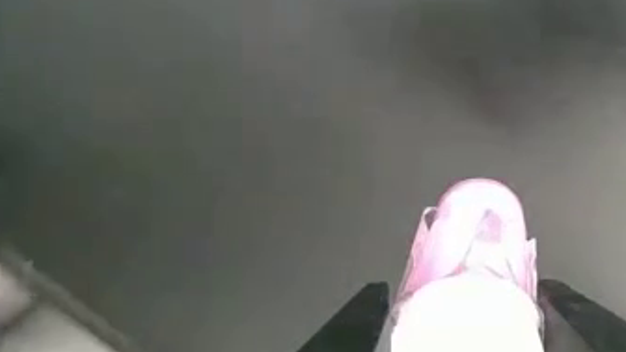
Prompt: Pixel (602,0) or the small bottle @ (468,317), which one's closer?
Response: The small bottle @ (468,317)

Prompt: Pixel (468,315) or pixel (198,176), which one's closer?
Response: Pixel (468,315)

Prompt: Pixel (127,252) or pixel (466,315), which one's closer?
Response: Pixel (466,315)

